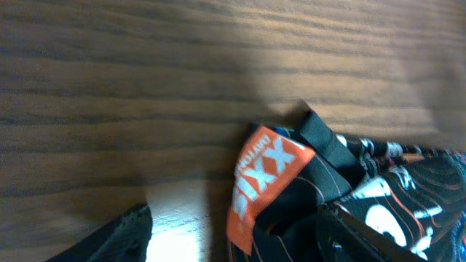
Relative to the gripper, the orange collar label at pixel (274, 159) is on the right.
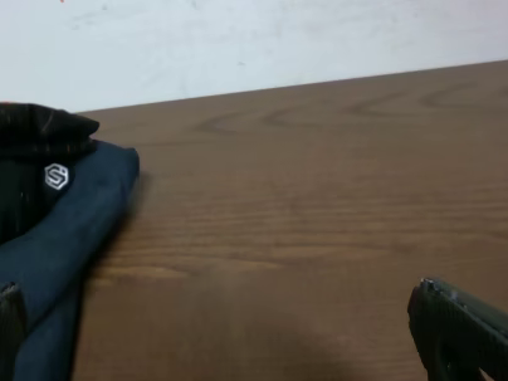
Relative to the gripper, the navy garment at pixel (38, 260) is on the left.
